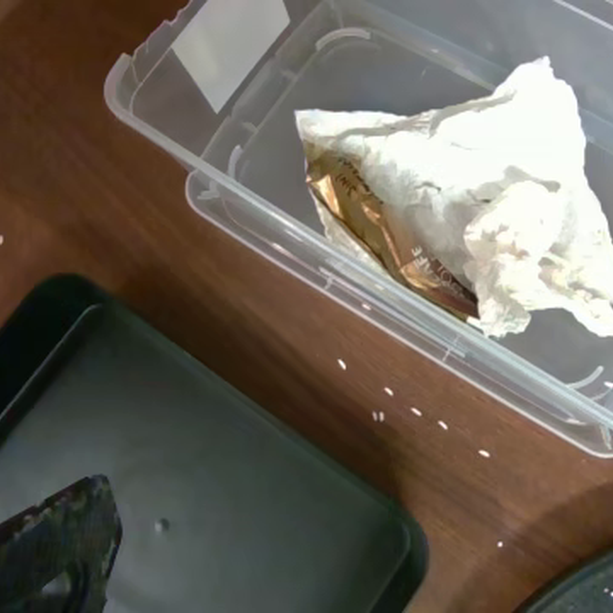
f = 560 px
Before the grasp: does the brown wrapper fit within a 0.055m grip aperture?
yes
I want to know how far the brown wrapper is from the camera. Use metres. A rough figure will do.
0.34
